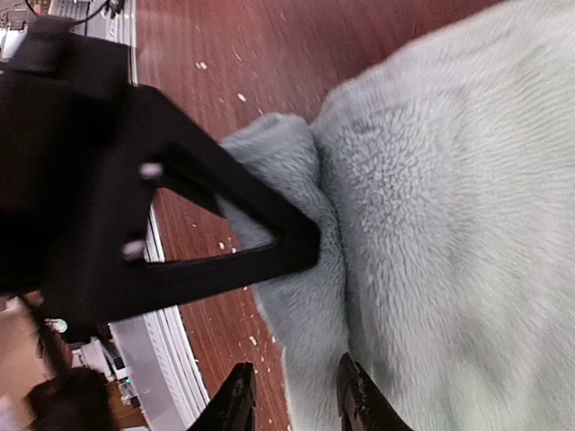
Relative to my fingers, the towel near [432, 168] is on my right.
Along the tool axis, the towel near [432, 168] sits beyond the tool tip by 1.0 inches.
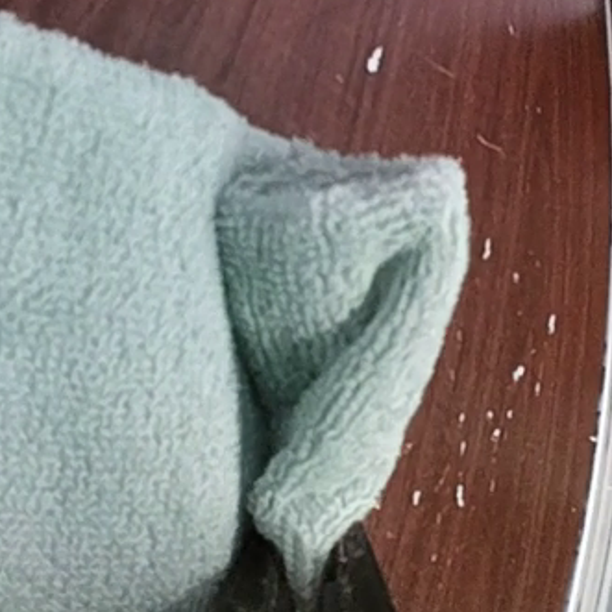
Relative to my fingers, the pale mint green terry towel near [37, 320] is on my left.
